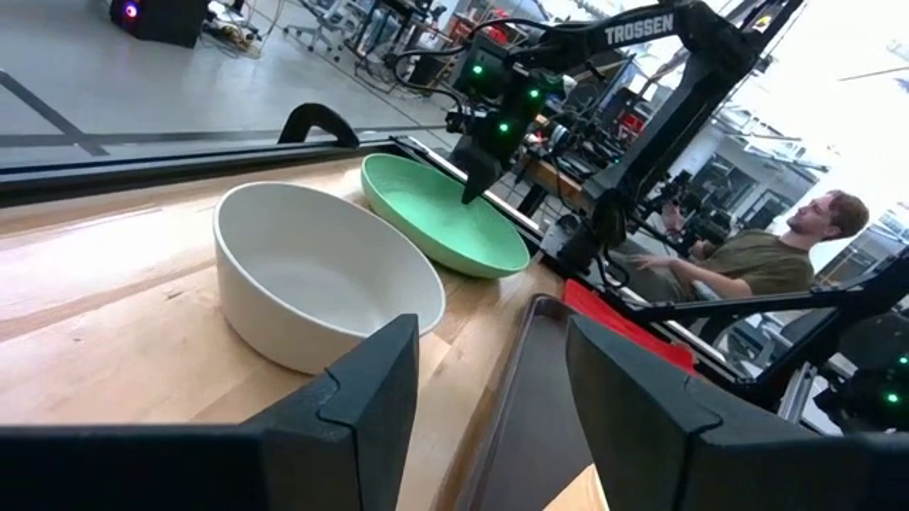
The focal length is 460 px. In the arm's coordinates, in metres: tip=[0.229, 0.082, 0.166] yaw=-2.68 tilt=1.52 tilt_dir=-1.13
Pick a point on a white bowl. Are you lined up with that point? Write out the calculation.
White bowl: pixel (323, 271)
Spot straight below the gripper: below the picture
Offset right in the picture ≈ -0.060 m
Offset up in the picture ≈ 0.267 m
Picture right, in the arm's axes = (cos(yaw), sin(yaw)) = (cos(-2.68), sin(-2.68)) = (-0.895, -0.445)
Picture up, in the arm's axes = (-sin(yaw), cos(yaw)) = (0.445, -0.895)
Move = offset right · picture right + offset up · picture up = -0.060 · (-0.895, -0.445) + 0.267 · (0.445, -0.895) = (0.173, -0.212) m
Goal = tip + move = (0.229, 0.082) + (0.173, -0.212) = (0.402, -0.130) m
Distance to move = √(0.173² + (-0.212)²) = 0.274 m
Lined up (within 0.02 m)? 0.274 ≥ 0.02, so no
